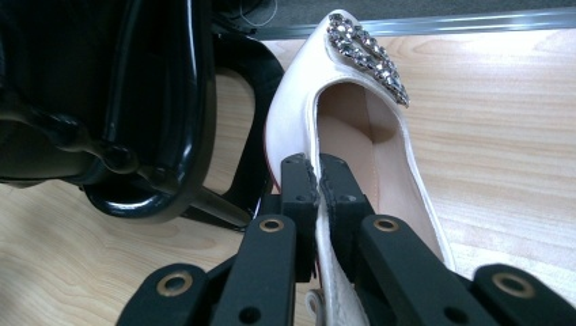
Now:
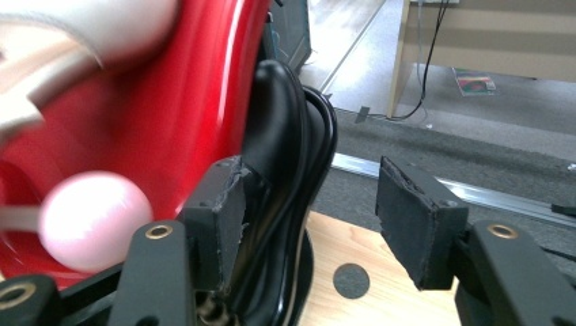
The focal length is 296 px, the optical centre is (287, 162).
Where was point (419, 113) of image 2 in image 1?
out of view
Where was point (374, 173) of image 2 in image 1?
[399, 31]
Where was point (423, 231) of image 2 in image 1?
on the gripper
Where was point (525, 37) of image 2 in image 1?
out of view
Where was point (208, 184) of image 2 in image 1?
on the gripper
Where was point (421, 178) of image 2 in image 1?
on the gripper
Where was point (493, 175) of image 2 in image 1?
out of view
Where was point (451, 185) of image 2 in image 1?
[502, 18]
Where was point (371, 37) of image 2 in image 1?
out of view
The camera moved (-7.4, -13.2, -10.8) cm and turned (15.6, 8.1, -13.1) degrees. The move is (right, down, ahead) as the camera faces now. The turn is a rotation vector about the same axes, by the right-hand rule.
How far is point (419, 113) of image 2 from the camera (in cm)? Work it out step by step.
Match in image 1: out of view, so can't triangulate
Estimated depth ~ 158.7 cm
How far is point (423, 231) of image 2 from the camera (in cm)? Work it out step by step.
Match in image 1: it moves with the camera, so can't triangulate
Estimated depth ~ 7.4 cm
